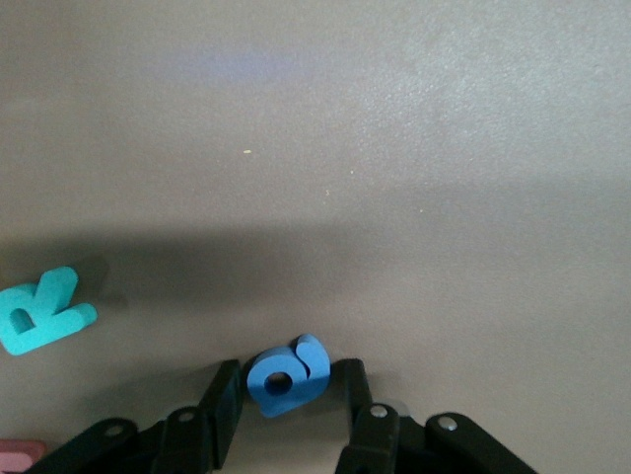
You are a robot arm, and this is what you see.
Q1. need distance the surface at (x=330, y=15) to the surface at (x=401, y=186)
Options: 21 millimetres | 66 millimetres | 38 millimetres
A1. 66 millimetres

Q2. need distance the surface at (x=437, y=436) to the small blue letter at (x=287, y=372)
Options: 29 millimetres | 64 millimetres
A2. 64 millimetres

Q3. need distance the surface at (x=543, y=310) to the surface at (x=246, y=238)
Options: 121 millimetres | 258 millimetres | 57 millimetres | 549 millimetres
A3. 121 millimetres

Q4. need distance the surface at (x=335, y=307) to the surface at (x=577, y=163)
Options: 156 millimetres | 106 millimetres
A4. 106 millimetres

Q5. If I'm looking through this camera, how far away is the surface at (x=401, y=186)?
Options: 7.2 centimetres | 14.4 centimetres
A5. 14.4 centimetres

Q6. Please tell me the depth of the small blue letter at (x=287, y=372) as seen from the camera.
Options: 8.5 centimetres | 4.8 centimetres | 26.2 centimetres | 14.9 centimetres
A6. 14.9 centimetres

